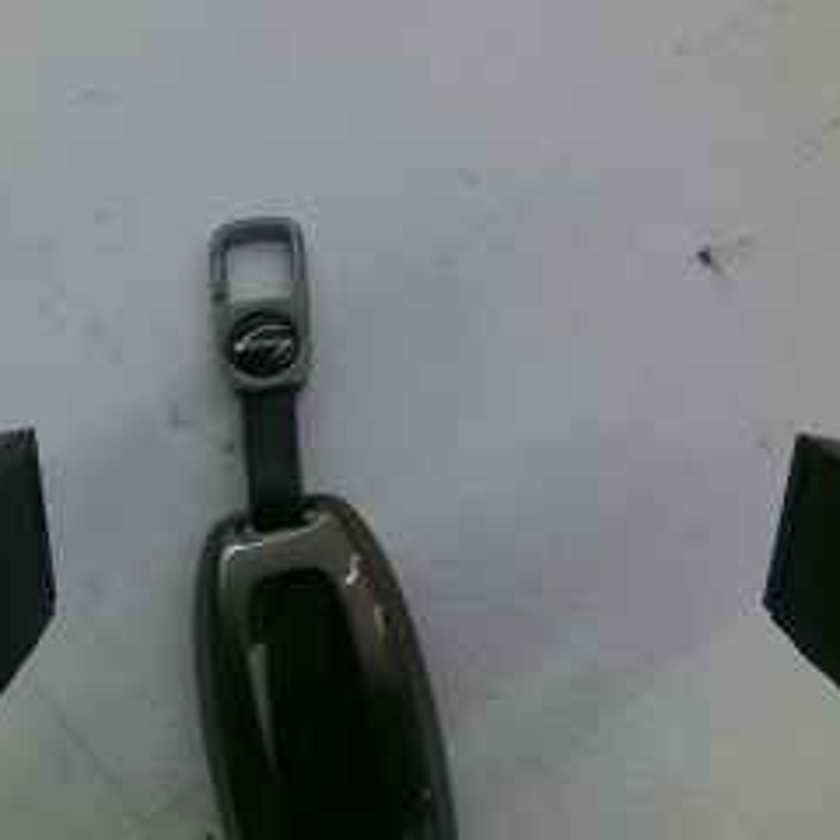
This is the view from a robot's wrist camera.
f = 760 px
**Can the hand, opened 3 cm, get around the round dark badge at <264, 344>? (Y/N)**
Y.

**For the round dark badge at <264, 344> and the dark grey metal key fob at <313, 687>, whose distance to the camera is larger? Answer in a sentence.**
The round dark badge is the farther one.

